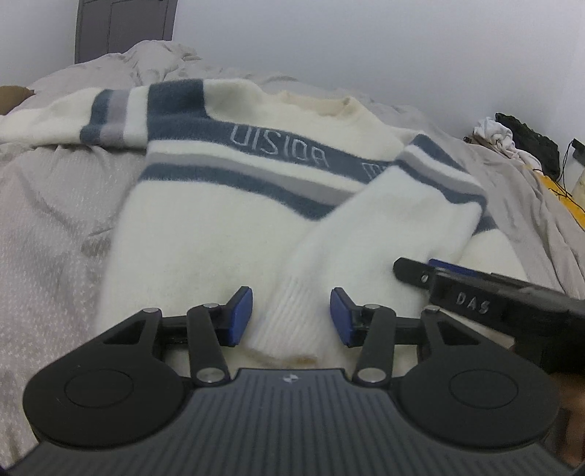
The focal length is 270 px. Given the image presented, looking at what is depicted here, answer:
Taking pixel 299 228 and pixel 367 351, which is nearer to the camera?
pixel 367 351

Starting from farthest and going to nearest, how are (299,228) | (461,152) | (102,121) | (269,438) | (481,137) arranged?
1. (481,137)
2. (461,152)
3. (102,121)
4. (299,228)
5. (269,438)

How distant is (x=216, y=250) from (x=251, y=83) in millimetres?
305

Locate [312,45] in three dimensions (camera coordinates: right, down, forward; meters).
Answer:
(0.075, -0.824, 1.012)

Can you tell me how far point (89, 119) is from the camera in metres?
0.29

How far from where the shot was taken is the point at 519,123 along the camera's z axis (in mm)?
835

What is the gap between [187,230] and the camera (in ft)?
0.59

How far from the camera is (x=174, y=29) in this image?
1.04 metres

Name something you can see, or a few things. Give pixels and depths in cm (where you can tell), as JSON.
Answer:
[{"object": "bed", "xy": [47, 205]}, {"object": "fluffy cream sweater", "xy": [204, 234], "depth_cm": 18.4}]

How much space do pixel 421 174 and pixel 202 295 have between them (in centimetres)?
34.9

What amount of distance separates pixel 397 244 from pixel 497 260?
6.49 inches

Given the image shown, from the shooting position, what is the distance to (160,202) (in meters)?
0.19

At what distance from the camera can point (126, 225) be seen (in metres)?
0.17

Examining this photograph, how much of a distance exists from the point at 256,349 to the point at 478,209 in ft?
1.09

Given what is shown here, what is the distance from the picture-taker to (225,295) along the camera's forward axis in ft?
0.51

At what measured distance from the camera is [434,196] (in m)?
0.32

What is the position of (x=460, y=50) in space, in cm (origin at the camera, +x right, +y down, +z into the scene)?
(72.3, -79.9, 84.2)

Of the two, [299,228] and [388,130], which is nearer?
[299,228]
